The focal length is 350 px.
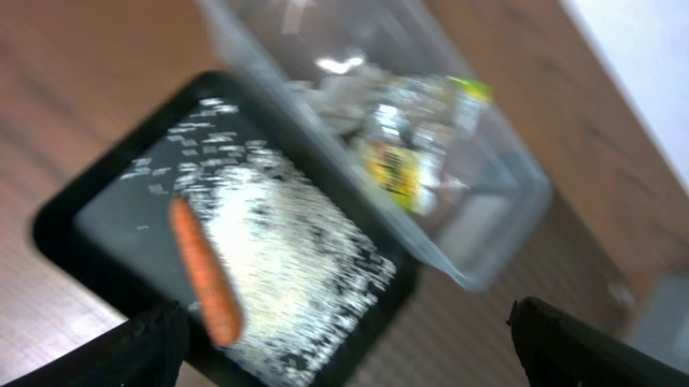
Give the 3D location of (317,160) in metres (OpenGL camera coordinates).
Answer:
(-0.028, 0.031, -0.327)

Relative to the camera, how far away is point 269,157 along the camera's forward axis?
328mm

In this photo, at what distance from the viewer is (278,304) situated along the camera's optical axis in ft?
1.066

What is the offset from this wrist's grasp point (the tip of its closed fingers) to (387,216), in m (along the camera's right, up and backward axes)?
(0.034, 0.015, -0.198)

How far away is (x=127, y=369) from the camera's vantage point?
0.071 metres

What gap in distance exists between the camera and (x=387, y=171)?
34.1cm

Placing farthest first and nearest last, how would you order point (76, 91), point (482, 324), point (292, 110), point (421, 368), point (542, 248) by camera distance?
1. point (542, 248)
2. point (482, 324)
3. point (421, 368)
4. point (76, 91)
5. point (292, 110)

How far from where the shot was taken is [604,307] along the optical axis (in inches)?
18.89

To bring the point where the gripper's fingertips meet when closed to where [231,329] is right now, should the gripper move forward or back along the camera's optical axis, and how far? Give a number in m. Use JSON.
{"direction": "forward", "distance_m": 0.192}

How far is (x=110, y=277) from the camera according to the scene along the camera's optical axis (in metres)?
0.281

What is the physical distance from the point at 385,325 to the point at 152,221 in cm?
24.2

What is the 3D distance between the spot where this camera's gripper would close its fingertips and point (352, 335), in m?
0.277

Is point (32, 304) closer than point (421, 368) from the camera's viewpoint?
Yes

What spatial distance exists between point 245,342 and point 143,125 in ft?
0.674

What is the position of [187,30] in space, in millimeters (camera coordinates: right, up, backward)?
(-143, 147, -311)

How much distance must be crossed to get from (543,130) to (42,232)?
53.8cm

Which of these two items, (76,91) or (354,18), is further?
(354,18)

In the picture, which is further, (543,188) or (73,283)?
(543,188)

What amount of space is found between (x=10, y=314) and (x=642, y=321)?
0.724 m

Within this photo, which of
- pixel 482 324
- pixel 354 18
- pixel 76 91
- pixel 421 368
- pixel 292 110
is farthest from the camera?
pixel 482 324

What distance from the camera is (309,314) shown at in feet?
1.100

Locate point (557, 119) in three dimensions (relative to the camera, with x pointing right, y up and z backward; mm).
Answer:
(282, 100, -467)

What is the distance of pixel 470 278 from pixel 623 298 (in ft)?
1.191

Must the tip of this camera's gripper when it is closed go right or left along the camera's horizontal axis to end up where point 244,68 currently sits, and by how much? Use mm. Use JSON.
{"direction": "left", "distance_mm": 78}

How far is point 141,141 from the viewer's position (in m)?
0.284

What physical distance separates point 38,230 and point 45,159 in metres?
0.056

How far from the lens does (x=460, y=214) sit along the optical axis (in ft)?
1.268
